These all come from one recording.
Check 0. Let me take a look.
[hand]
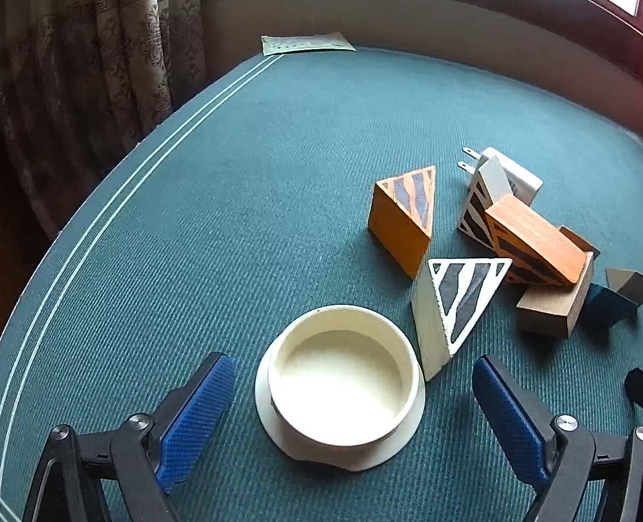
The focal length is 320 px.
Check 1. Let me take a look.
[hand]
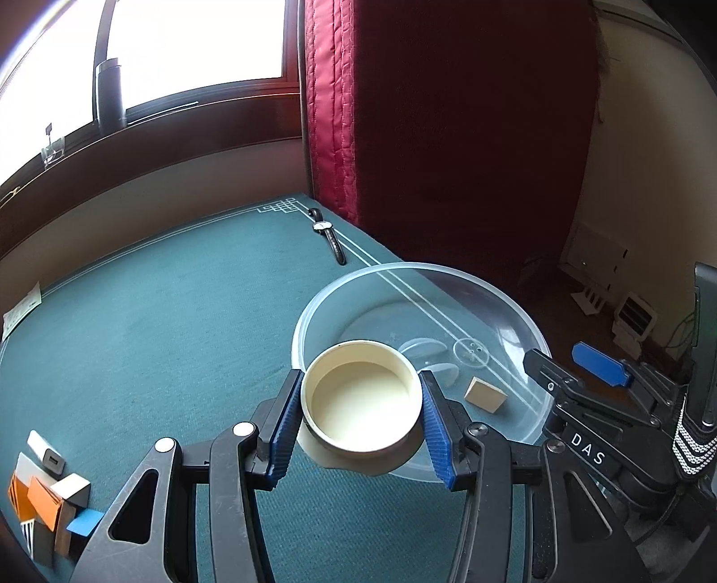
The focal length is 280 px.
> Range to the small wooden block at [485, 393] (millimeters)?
192
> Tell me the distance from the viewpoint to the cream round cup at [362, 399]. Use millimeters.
111
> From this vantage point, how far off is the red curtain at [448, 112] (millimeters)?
391
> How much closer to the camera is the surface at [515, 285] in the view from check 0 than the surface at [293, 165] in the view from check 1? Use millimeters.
417
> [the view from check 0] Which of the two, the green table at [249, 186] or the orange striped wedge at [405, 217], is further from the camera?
green table
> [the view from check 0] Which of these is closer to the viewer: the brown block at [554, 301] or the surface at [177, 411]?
surface at [177, 411]
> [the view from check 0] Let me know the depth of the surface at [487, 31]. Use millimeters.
410
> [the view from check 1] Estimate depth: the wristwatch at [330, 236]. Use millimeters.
376
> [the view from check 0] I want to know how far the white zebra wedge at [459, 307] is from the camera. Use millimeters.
103
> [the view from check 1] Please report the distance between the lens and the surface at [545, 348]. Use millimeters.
205
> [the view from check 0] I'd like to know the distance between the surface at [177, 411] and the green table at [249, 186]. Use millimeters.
146
